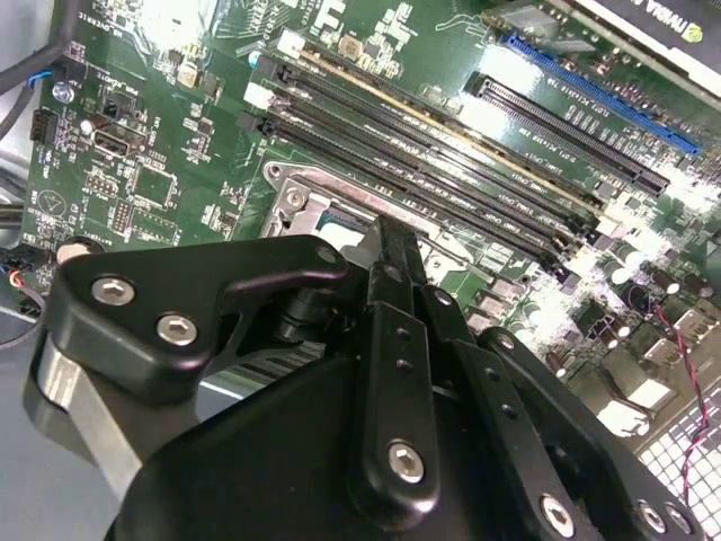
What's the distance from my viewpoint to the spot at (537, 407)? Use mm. 103
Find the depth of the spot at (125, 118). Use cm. 18.2
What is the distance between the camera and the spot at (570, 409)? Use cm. 10.0
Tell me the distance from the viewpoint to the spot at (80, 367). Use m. 0.068
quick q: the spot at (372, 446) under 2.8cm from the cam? no
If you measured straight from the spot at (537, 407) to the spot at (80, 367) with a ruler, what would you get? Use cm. 9.3
